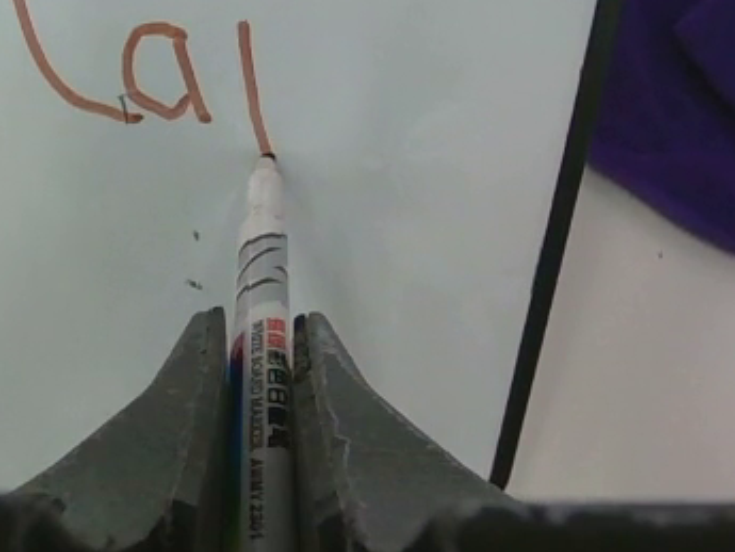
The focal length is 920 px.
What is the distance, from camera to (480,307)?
240mm

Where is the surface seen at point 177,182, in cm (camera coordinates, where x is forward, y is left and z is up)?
(21.2, 4.5, 2.2)

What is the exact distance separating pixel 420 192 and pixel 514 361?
57mm

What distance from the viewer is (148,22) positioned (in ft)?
0.630

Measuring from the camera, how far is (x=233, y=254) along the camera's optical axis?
22.3cm

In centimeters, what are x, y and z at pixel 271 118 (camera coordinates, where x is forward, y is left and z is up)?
(20.7, 2.2, 3.6)

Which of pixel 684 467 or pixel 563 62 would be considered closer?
pixel 563 62

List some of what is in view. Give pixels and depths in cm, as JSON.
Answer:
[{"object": "white marker", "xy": [263, 276], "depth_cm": 15.7}]

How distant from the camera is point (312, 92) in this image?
0.206m

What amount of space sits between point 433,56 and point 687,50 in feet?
0.680

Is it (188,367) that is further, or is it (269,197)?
(269,197)

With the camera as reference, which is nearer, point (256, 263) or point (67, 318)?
point (256, 263)

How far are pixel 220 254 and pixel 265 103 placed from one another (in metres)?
0.040

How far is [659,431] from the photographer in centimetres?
33.1

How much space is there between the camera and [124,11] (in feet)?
0.623

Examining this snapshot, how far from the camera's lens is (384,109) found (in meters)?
0.210

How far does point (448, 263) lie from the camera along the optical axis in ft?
0.762
